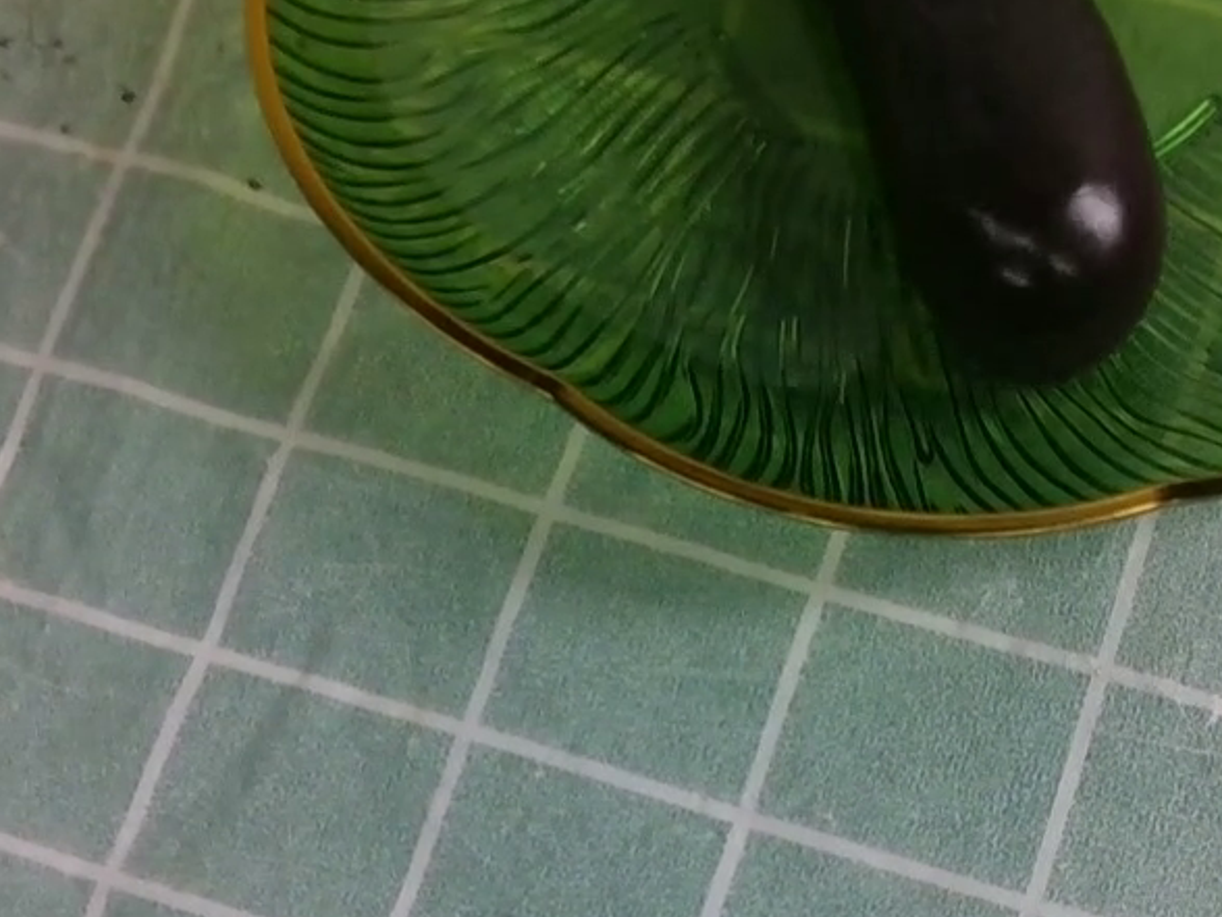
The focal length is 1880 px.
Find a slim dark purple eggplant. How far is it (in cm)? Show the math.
Pixel: (1006, 132)
Edge pixels: (877, 167), (1131, 85)
Size in pixels = √((1131 - 877)² + (167 - 85)²) = 267 px
Actual size ≈ 4.0 cm
Depth = focal length × actual size / size in pixels = 1880 × 4.0 / 267 = 28.2 cm
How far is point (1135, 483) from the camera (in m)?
0.292
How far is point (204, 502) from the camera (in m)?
0.319
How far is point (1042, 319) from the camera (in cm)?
28.6
